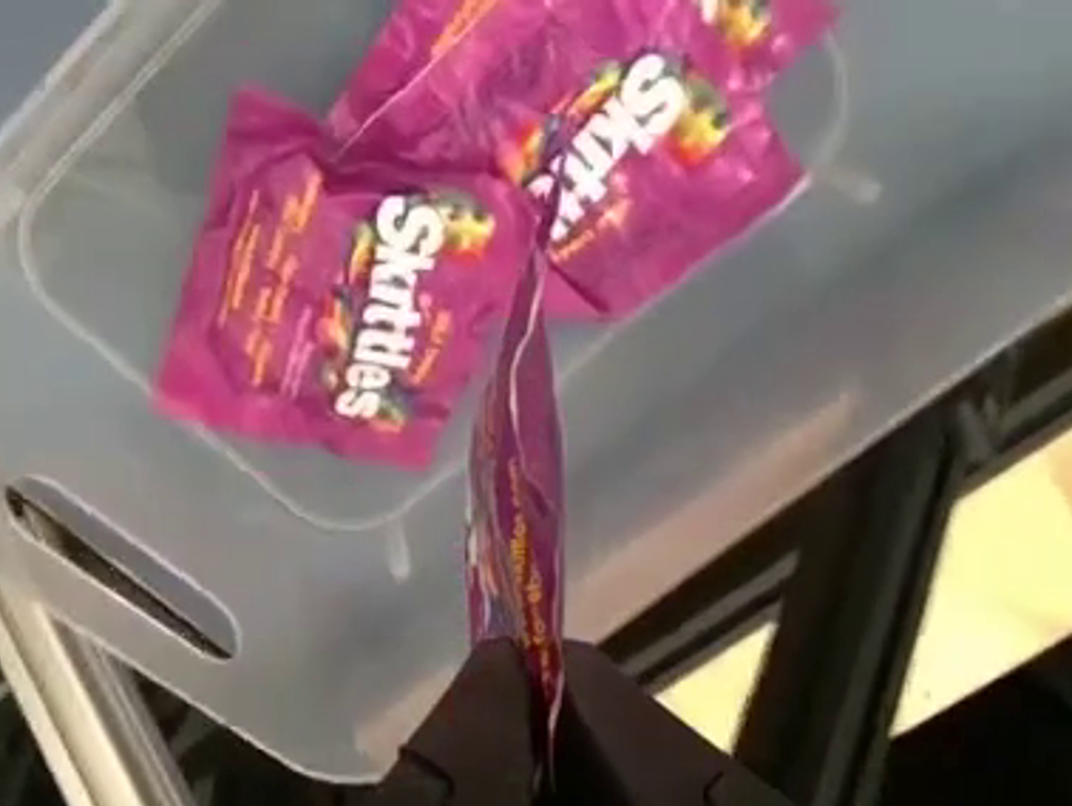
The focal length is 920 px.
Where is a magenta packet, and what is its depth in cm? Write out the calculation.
Pixel: (355, 259)
Edge pixels: (292, 440), (385, 163)
Span in the image = √((385 - 292)² + (440 - 163)²) = 292 px
Actual span ≈ 6.6 cm
Distance = focal length · actual span / span in the image = 920 · 6.6 / 292 = 20.8 cm
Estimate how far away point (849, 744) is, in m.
0.16
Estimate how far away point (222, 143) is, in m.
0.18
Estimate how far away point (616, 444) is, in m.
0.24
